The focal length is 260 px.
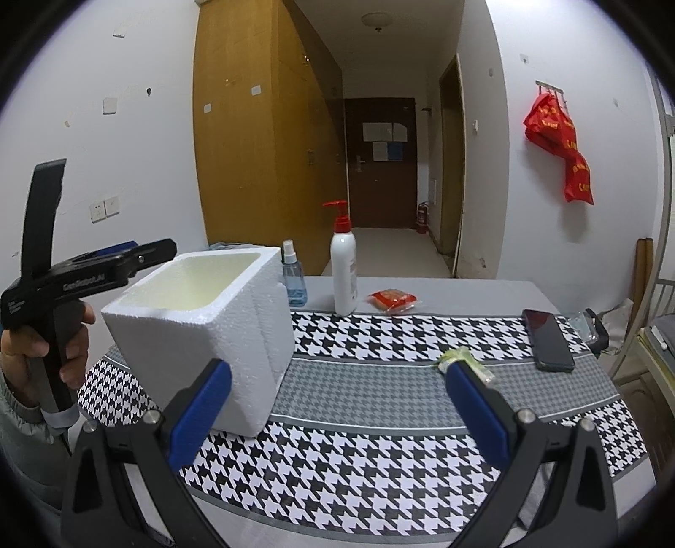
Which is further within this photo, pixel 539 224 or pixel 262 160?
pixel 262 160

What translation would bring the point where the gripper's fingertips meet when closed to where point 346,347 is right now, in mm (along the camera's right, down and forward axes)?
(11, 57, 259)

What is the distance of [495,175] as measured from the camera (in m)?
1.198

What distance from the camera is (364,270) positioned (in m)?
2.514

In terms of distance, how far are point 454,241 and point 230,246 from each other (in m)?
2.270

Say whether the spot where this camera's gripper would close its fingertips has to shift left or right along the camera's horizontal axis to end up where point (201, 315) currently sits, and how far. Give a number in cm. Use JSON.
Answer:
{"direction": "left", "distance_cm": 10.8}

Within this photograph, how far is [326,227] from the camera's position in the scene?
2.612 metres

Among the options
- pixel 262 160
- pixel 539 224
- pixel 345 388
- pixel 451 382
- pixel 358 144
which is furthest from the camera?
pixel 358 144

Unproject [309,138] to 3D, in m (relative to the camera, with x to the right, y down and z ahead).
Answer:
(-0.235, -1.215, 1.866)

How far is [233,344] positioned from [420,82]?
4.157m

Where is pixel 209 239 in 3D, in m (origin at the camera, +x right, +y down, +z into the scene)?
(-0.901, -0.333, 1.641)

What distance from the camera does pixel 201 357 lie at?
0.188m

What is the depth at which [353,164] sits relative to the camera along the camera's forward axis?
139.79 inches

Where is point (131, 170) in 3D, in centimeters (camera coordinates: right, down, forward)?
(-104.9, -59.4, 89.4)

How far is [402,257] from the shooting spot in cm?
279.3

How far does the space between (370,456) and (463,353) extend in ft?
0.573

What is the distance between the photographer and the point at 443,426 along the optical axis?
0.246 metres

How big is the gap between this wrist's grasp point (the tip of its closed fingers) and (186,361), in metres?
0.153

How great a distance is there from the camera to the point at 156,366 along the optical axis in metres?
0.209

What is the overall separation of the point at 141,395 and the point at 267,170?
1.369m

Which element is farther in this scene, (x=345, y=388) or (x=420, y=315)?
(x=420, y=315)

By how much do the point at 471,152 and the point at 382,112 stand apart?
2.219m

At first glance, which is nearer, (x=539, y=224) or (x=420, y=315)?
(x=420, y=315)

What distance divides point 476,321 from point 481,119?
155.9 centimetres

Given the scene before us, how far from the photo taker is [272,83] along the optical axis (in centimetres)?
111.6

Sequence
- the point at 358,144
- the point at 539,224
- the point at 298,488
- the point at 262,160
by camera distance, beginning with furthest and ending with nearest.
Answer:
the point at 358,144
the point at 262,160
the point at 539,224
the point at 298,488

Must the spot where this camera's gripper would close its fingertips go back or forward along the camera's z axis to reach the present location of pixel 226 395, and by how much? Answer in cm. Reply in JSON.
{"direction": "back", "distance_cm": 2.8}
